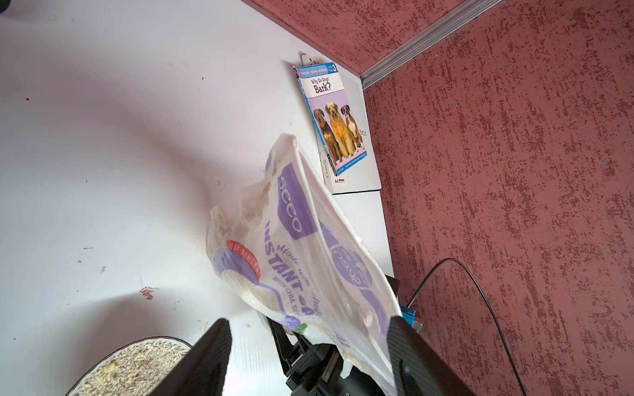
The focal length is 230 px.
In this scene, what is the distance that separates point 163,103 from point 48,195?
6.22 inches

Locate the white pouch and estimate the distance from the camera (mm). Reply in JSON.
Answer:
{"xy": [303, 242], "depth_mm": 116}

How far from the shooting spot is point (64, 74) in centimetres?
24.1

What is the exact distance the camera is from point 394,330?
91 millimetres

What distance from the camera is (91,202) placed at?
0.782ft

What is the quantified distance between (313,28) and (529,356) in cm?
85.6

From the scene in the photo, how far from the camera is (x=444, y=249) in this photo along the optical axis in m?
0.627

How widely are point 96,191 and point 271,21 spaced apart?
0.473 m

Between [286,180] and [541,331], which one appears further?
[541,331]

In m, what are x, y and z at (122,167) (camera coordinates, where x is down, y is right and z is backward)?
(-0.033, -0.228, -0.263)

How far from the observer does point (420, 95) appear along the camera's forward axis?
67.6 cm

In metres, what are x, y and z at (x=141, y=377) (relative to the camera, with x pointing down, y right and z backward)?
(0.148, -0.155, -0.199)

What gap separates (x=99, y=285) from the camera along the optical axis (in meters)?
0.232

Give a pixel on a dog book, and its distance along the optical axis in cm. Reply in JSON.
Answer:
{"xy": [333, 113], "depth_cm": 54.2}

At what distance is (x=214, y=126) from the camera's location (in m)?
0.355

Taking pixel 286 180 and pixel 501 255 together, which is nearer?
pixel 286 180

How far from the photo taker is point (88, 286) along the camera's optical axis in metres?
0.226

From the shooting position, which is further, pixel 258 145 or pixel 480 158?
pixel 480 158

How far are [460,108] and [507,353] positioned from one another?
55.1cm
